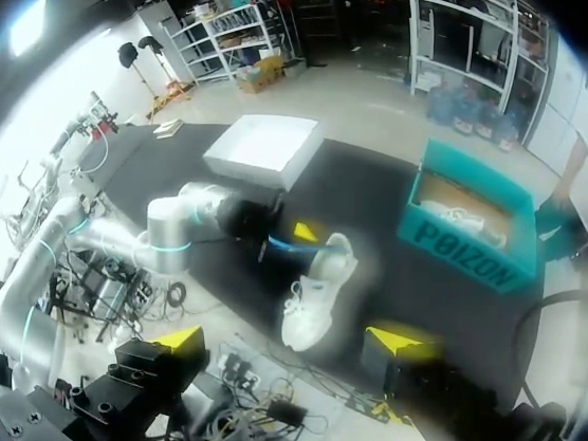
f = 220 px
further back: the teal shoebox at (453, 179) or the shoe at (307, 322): teal shoebox
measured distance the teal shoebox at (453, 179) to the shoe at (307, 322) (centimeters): 64.7
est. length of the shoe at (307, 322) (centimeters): 28.3
